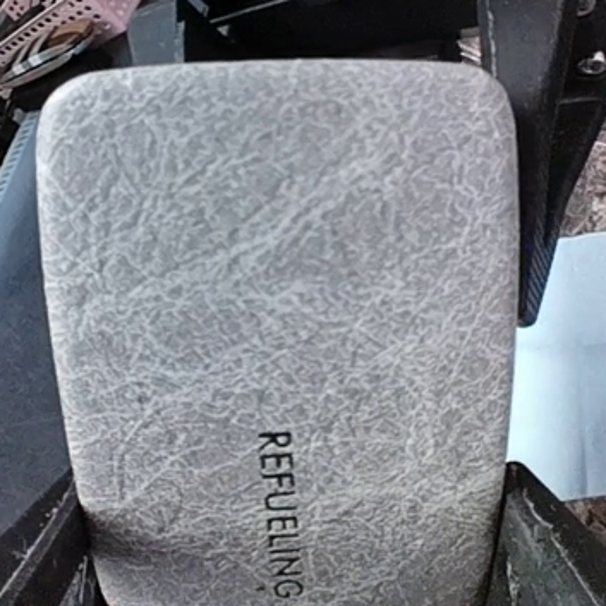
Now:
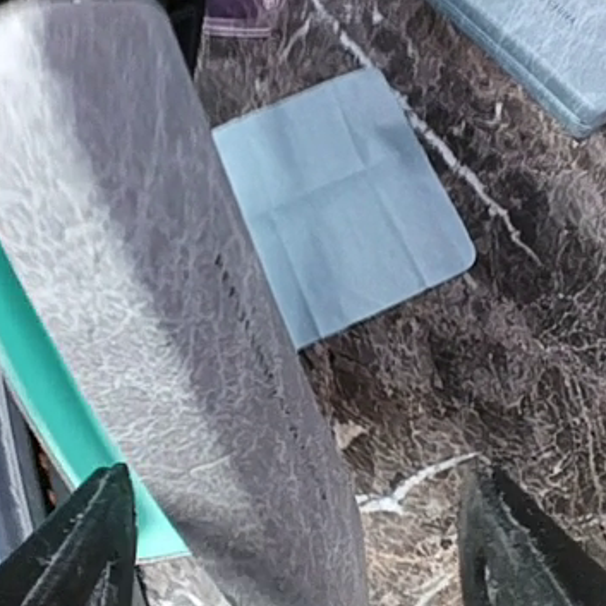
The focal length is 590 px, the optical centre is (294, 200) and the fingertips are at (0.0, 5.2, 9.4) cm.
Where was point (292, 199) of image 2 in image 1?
[603, 343]
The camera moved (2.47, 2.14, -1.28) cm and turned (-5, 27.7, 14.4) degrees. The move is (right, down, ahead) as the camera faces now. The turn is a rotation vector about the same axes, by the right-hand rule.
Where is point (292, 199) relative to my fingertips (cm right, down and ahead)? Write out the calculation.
Match in image 1: (603, 343)
Lens distortion: too large to triangulate
Estimated depth ~ 31.1 cm
Right of the camera = (x - centre x) * depth / focal length = (292 - 294) * 31.1 / 590 = -0.1 cm
Down from the camera = (y - centre y) * depth / focal length = (199 - 200) * 31.1 / 590 = -0.1 cm
From the fingertips = (right, down, depth) - fingertips = (-0.1, -0.1, 31.1) - (0.0, 5.2, 9.4) = (-0.1, -5.3, 21.7) cm
If I closed now, would that point be between the fingertips? no
